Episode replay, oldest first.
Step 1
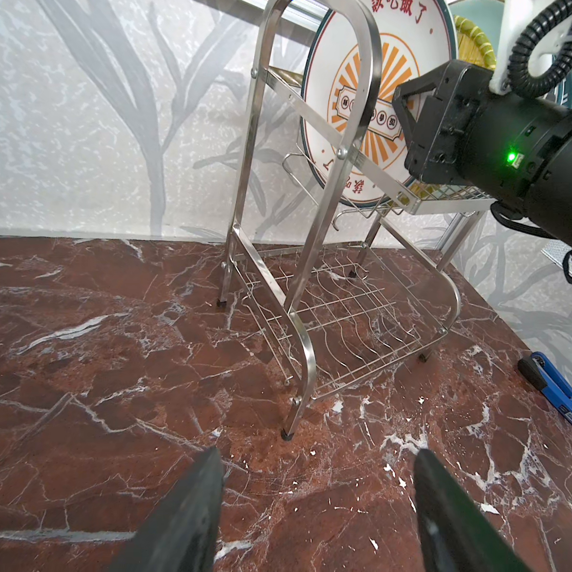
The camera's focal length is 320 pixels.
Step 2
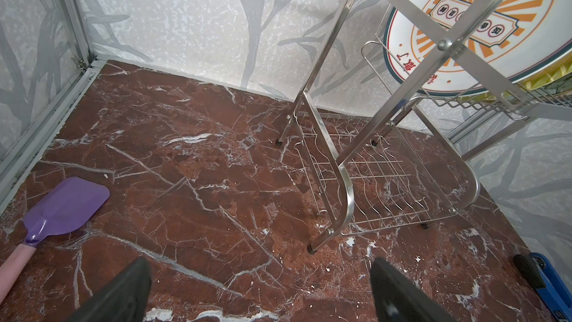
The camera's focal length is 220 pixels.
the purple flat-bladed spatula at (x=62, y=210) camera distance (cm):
29.3
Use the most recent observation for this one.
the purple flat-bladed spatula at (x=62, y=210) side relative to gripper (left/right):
left
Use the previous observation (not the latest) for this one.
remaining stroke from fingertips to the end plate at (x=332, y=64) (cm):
34.3
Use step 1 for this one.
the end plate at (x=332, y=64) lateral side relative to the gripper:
right
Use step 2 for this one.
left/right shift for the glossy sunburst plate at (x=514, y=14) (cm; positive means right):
24.5
